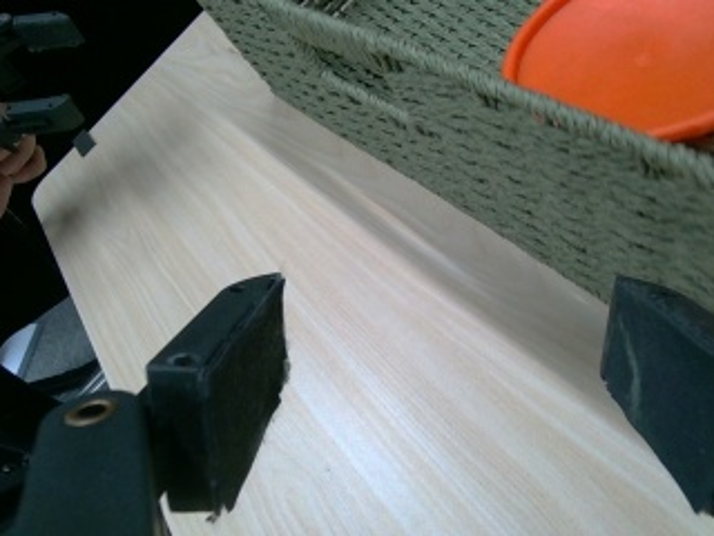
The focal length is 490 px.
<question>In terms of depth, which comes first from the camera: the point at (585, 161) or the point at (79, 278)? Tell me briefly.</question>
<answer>The nearer one is the point at (585, 161).</answer>
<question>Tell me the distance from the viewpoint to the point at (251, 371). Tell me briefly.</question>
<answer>Maybe 8.3 centimeters.</answer>
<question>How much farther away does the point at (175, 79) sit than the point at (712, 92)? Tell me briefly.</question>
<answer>33.0 centimeters, approximately.</answer>
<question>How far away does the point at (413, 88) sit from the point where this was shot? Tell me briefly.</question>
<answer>19.3 centimeters from the camera.</answer>
